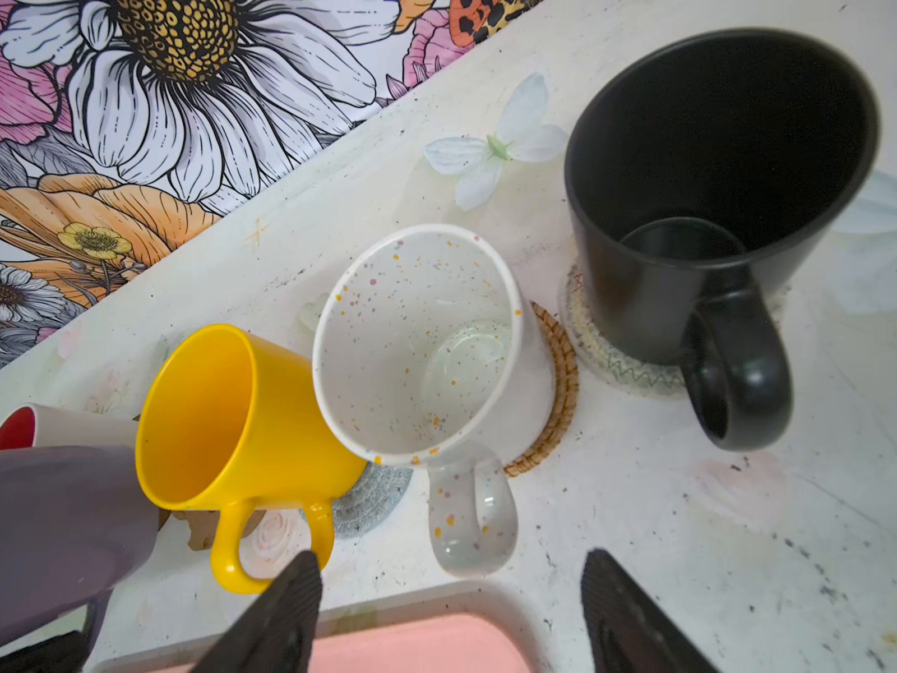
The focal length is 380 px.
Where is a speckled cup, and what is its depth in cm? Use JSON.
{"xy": [433, 368], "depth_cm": 23.4}
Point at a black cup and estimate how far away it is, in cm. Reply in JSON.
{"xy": [721, 152], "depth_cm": 15.4}
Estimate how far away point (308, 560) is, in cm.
8.8
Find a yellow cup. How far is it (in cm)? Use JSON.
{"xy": [239, 450], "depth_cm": 15.8}
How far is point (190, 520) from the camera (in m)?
0.299
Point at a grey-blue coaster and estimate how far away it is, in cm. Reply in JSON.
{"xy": [362, 508], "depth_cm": 23.7}
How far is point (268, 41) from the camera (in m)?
0.318
